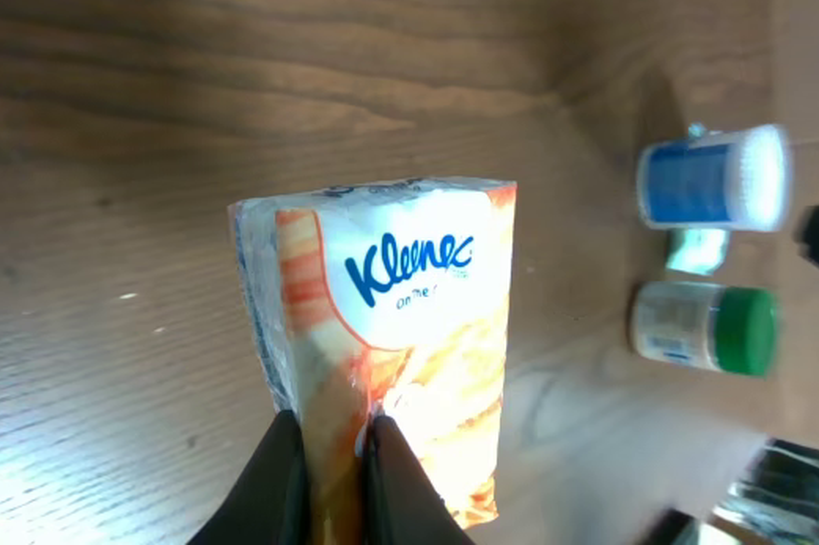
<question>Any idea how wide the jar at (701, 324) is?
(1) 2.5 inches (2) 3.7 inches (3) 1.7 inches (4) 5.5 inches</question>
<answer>(1) 2.5 inches</answer>
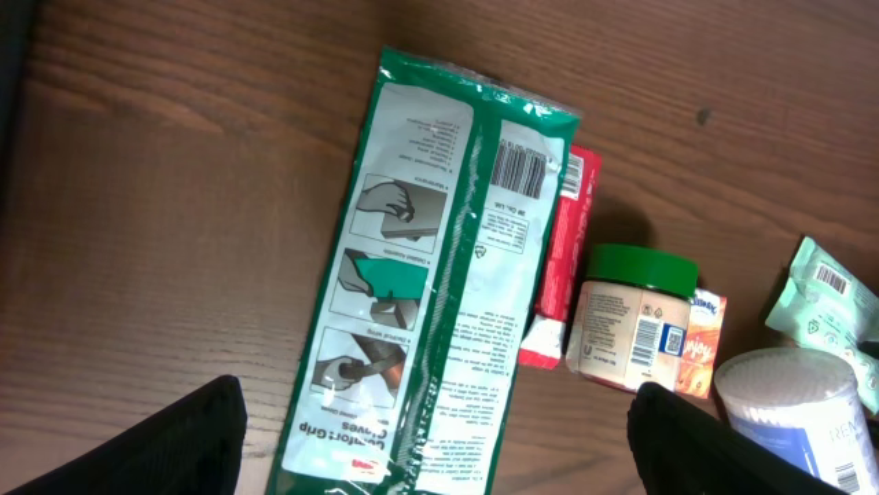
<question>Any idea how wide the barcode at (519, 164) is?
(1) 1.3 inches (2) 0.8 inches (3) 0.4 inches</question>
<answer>(1) 1.3 inches</answer>
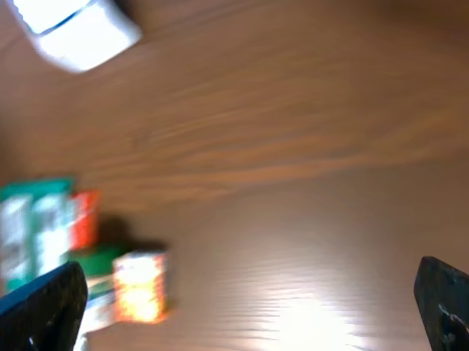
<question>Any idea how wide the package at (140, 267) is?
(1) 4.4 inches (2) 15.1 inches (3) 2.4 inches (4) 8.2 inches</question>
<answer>(3) 2.4 inches</answer>
